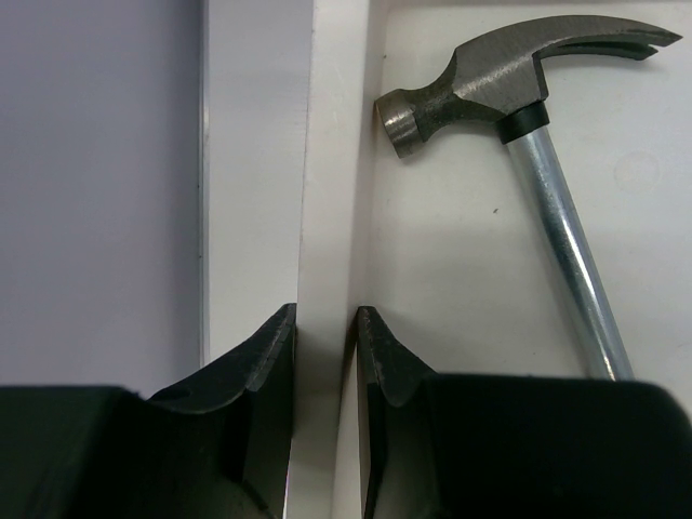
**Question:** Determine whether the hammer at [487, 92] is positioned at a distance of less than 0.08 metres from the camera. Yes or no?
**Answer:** No

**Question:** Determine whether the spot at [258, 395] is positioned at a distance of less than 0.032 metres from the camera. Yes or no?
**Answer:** No

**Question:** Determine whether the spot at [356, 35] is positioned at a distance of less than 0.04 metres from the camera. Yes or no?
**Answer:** No

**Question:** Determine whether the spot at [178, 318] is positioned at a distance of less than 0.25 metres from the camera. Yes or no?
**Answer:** No

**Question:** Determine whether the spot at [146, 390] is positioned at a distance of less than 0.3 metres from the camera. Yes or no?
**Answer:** No

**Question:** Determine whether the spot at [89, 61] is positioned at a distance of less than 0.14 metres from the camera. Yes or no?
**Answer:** No

